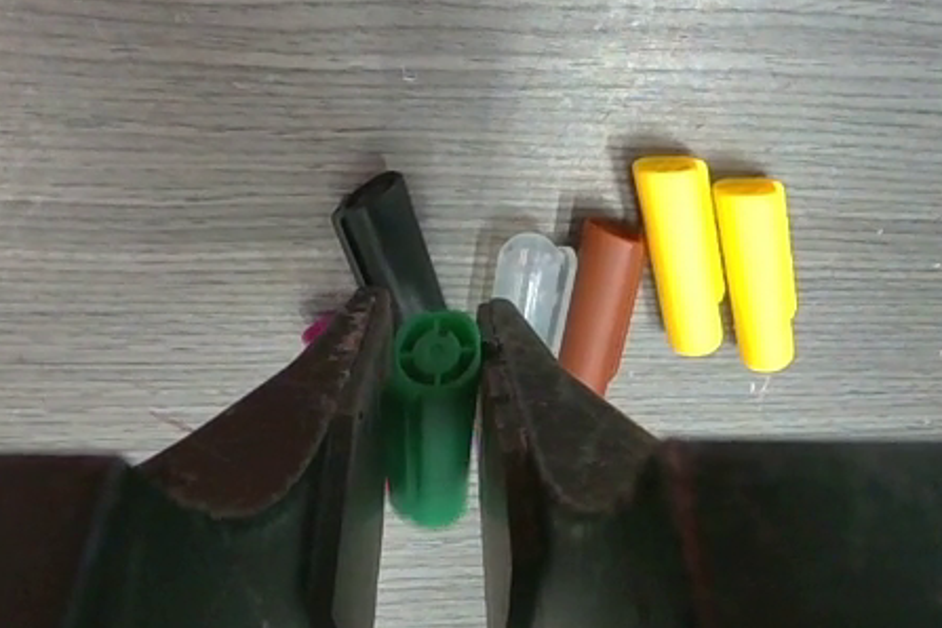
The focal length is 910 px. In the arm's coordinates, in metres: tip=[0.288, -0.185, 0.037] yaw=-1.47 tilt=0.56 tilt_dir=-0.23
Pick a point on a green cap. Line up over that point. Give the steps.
Green cap: at (433, 422)
Spot straight below the gripper: (429, 315)
Error right in the image ≈ -0.004 m
Error up in the image ≈ -0.005 m
Image right, in the arm's axes = (cos(yaw), sin(yaw)) = (cos(-1.47), sin(-1.47)) = (0.101, -0.995)
Image up, in the arm's axes = (-sin(yaw), cos(yaw)) = (0.995, 0.101)
Move = error right × image right + error up × image up = -0.004 × (0.101, -0.995) + (-0.005) × (0.995, 0.101) = (-0.005, 0.003) m
New position = tip + move = (0.288, -0.185) + (-0.005, 0.003) = (0.283, -0.182) m
Length of the move = √((-0.005)² + 0.003²) = 0.006 m
Already lined up (within 0.02 m)? 0.006 < 0.02, so yes
